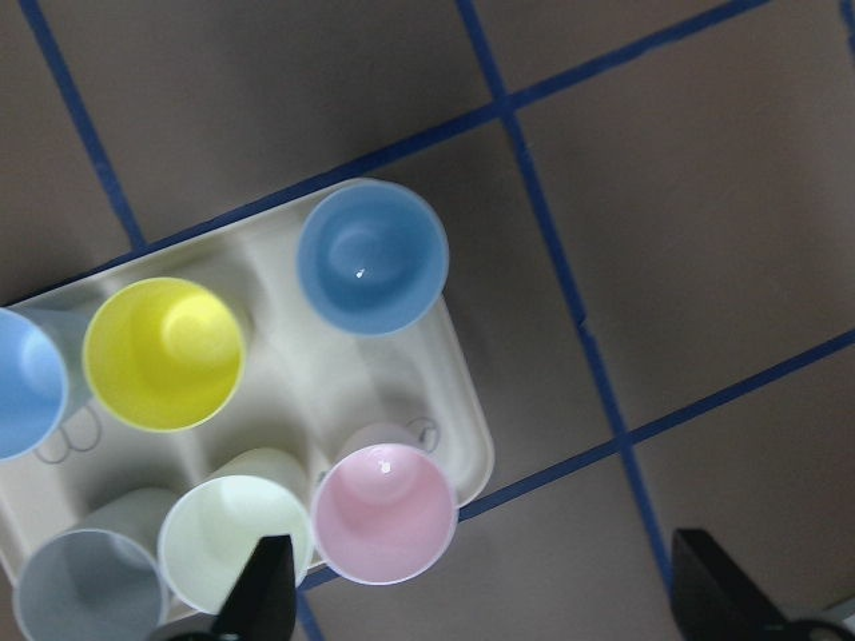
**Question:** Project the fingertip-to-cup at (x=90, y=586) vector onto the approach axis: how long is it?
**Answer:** About 181 mm.

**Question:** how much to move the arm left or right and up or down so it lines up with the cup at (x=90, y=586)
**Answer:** Left 208 mm, down 113 mm.

